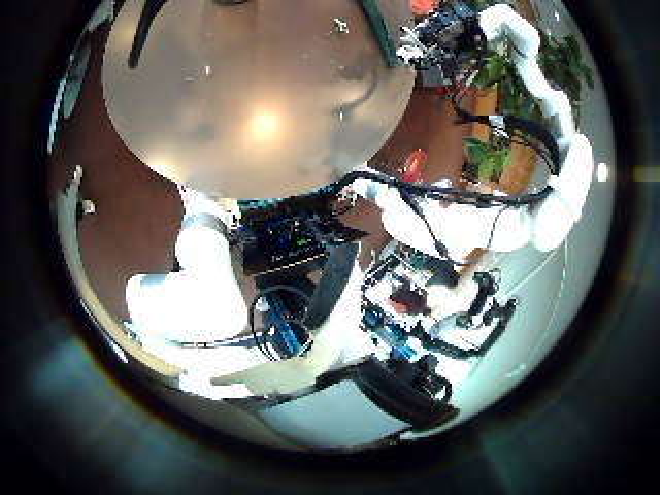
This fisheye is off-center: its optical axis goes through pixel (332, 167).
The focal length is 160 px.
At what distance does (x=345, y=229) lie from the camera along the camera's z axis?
488 mm

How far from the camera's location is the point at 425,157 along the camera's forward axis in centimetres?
155.6

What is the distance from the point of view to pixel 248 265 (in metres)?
0.302

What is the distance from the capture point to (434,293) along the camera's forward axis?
1.845 meters

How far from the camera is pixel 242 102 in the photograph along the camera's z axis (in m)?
0.245

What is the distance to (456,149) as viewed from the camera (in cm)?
369.6

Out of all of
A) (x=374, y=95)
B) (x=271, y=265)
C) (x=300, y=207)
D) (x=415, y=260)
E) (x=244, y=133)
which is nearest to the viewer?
(x=244, y=133)

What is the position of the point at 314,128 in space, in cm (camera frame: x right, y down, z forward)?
(-4.1, -8.7, 34.8)

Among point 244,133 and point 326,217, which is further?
point 326,217

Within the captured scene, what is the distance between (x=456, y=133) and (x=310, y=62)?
4.501m

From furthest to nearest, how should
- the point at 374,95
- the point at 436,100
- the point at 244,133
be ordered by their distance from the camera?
the point at 436,100 > the point at 374,95 > the point at 244,133

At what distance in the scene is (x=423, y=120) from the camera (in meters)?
2.086

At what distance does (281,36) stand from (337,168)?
0.338 meters

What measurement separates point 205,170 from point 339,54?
378 millimetres

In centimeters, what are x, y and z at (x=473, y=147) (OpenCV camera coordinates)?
(174.2, -24.3, 149.0)

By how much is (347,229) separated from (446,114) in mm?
3287

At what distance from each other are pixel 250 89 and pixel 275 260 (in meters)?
0.374

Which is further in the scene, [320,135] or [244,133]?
[320,135]

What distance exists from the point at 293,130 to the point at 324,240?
24.7 cm

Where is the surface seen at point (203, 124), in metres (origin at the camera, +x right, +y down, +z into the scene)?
(-0.226, -0.074, 0.217)

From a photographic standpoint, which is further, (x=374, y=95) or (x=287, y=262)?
(x=374, y=95)

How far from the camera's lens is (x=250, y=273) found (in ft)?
0.869

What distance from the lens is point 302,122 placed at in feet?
1.071
